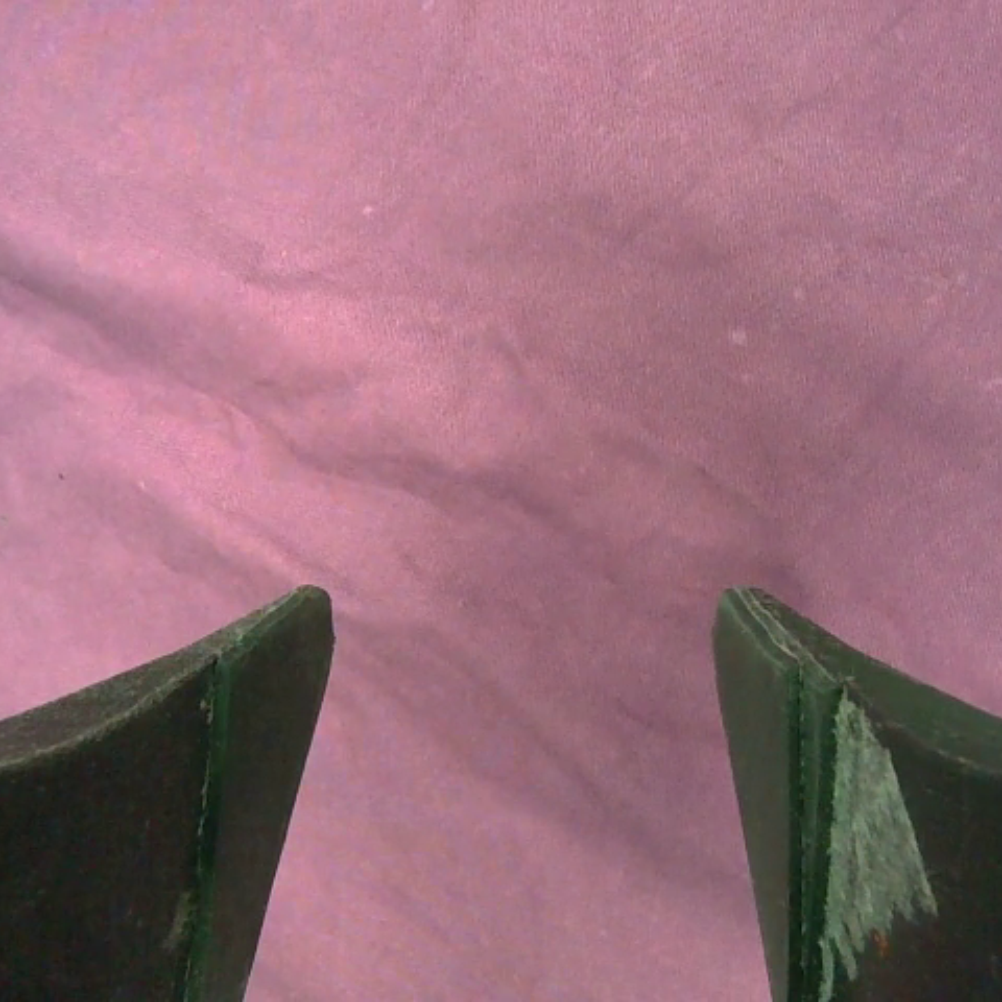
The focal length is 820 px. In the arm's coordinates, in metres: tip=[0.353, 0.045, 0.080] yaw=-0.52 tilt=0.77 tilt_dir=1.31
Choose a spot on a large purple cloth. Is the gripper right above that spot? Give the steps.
Large purple cloth: at (514, 324)
Where the gripper would land: (584, 542)
Offset right in the image ≈ -0.017 m
Offset up in the image ≈ 0.055 m
Image right, in the arm's axes = (cos(yaw), sin(yaw)) = (cos(-0.52), sin(-0.52)) = (0.868, -0.497)
Image up, in the arm's axes = (-sin(yaw), cos(yaw)) = (0.497, 0.868)
Move = offset right × image right + offset up × image up = -0.017 × (0.868, -0.497) + 0.055 × (0.497, 0.868) = (0.013, 0.056) m
Goal = tip + move = (0.353, 0.045) + (0.013, 0.056) = (0.366, 0.101) m
Distance to move = √(0.013² + 0.056²) = 0.057 m
Lined up (within 0.02 m)? 0.057 ≥ 0.02, so no
